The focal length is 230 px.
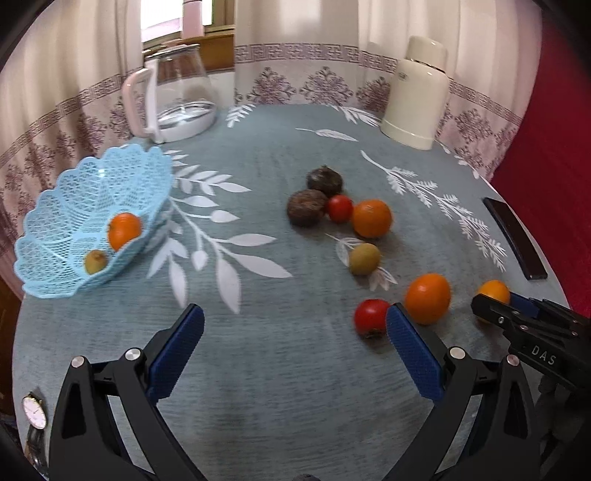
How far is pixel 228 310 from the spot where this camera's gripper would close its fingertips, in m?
0.057

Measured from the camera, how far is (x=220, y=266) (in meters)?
0.183

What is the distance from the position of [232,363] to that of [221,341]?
0.018 meters

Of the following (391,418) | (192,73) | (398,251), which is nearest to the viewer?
(391,418)

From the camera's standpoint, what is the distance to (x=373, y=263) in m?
0.174

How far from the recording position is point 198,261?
18.5cm

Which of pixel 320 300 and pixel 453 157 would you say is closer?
pixel 320 300

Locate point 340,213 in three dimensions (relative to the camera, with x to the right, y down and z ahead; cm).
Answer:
(4.5, -2.8, 21.4)

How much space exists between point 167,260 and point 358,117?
0.508 meters

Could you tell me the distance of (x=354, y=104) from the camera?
54.4 centimetres

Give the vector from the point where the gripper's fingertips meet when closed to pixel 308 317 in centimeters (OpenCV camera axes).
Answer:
(1.1, 1.9, 2.7)

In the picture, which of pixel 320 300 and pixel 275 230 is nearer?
pixel 320 300

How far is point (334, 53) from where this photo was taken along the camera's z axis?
1.438 feet

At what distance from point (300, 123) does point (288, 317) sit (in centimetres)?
38.0

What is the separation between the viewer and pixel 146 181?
227 millimetres

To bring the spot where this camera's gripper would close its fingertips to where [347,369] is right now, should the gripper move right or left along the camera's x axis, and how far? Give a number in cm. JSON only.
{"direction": "right", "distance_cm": 3.5}

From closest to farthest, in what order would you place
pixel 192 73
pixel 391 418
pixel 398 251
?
pixel 391 418
pixel 398 251
pixel 192 73

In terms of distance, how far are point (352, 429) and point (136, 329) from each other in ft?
0.547

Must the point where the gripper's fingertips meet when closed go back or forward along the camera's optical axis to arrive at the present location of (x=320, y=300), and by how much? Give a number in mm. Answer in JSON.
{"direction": "forward", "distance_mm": 37}

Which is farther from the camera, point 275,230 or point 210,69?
point 210,69

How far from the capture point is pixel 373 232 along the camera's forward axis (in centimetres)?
19.9

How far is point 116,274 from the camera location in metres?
0.167

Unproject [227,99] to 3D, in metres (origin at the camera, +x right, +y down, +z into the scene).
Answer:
(-0.184, -0.400, 0.530)

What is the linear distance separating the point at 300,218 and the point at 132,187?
0.714 ft

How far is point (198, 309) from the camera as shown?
103mm

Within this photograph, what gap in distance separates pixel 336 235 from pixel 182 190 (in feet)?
0.626

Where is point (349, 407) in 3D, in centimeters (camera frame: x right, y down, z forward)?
(3.5, 10.2, 11.0)
